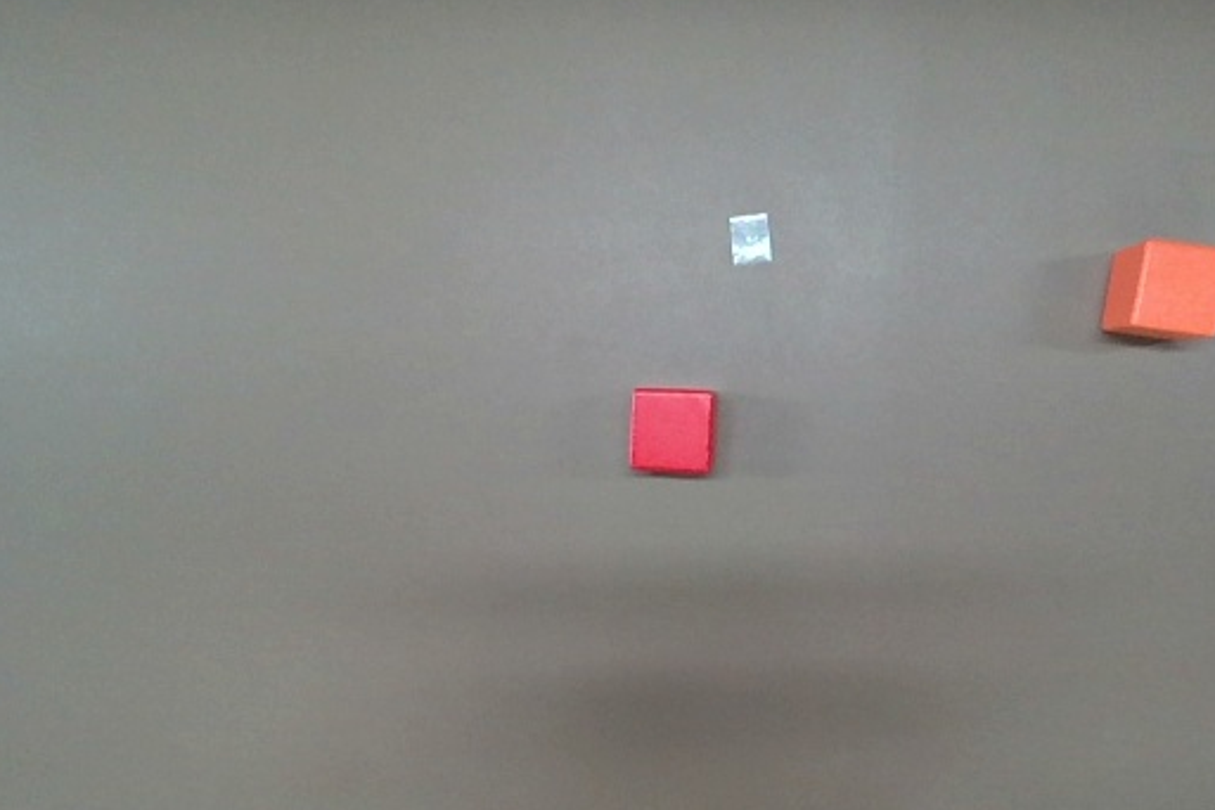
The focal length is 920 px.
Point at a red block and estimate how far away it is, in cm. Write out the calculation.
Pixel: (673, 427)
Opposite edges: (630, 430), (713, 433)
Span in the image = sqrt((713 - 630)^2 + (433 - 430)^2) = 83 px
True span: about 4.9 cm
Distance from the camera = focal length * true span / span in the image = 920 * 4.9 / 83 = 54.3 cm
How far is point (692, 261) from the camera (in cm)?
58.0
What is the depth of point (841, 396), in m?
0.58
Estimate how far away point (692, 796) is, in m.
0.63
